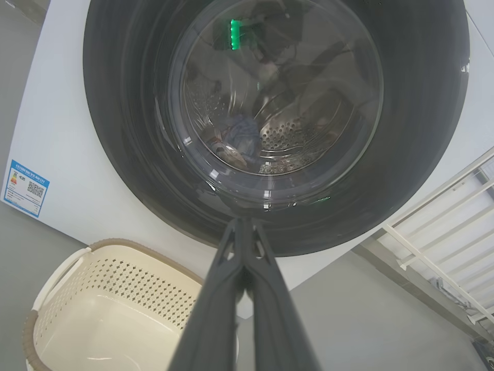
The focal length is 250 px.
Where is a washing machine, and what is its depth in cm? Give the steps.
Position in the image: (289, 112)
Edges: (11, 144), (493, 144)
Apparent size = 493 - 11 = 482 px
Physical size ~ 75.4 cm
Depth = focal length * physical size / apparent size = 250 * 75.4 / 482 = 39.1 cm
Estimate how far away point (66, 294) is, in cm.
39.8
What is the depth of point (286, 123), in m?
0.387
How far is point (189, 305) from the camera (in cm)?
50.7
